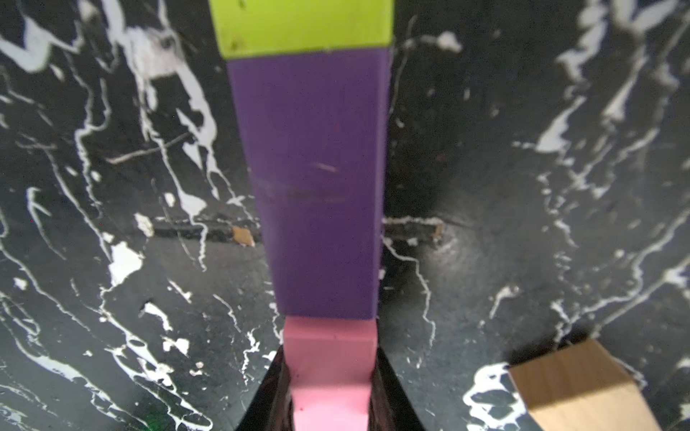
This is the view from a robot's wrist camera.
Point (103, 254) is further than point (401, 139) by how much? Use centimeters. Roughly 2.7 cm
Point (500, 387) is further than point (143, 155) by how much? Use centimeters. Roughly 2.7 cm
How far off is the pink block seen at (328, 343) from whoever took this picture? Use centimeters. Roughly 7.1 cm
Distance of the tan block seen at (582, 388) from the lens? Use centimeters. Roughly 7.4 cm
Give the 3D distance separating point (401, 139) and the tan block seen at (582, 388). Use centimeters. Roughly 9.1 cm
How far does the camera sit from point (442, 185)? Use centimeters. Roughly 6.2 cm
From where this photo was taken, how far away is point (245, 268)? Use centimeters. Roughly 8.2 cm
